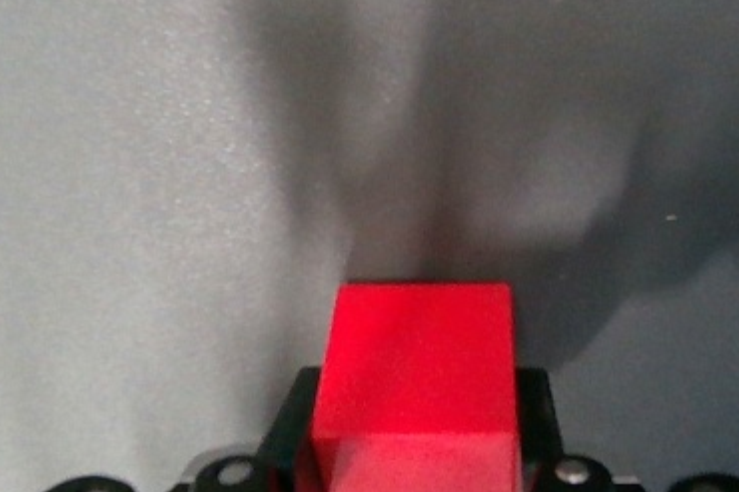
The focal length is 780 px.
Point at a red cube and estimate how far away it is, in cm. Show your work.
Location: (418, 397)
Edge pixels: (314, 411), (516, 411)
Apparent size = 516 - 314 = 202 px
Physical size ≈ 3.5 cm
Depth = focal length · physical size / apparent size = 780 · 3.5 / 202 = 13.5 cm
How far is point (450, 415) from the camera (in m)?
0.131
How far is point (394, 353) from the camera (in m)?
0.142
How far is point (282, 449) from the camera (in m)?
0.129
